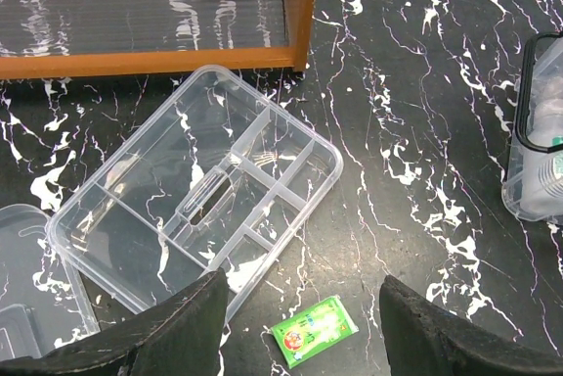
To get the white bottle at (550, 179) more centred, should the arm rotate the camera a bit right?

Yes.

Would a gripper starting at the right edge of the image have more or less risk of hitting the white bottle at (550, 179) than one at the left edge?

More.

